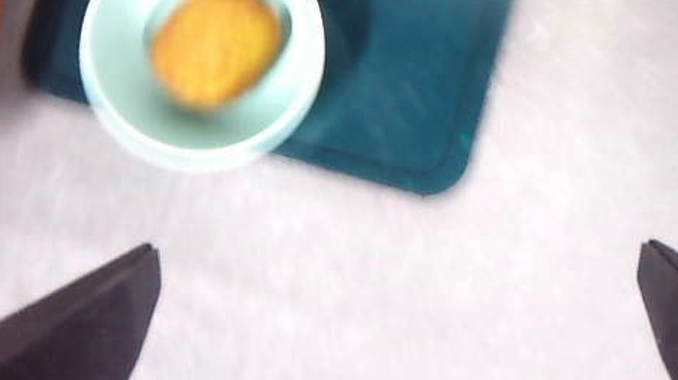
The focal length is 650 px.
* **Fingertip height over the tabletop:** 25.8 cm.
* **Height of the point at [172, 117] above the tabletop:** 3.4 cm.
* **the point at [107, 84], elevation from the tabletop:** 5.5 cm.
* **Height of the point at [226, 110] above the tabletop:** 2.1 cm.
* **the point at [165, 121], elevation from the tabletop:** 3.8 cm.
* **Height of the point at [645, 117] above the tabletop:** 0.0 cm.
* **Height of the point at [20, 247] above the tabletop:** 0.0 cm.
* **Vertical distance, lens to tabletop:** 38.3 cm.
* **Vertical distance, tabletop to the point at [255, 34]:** 4.2 cm.
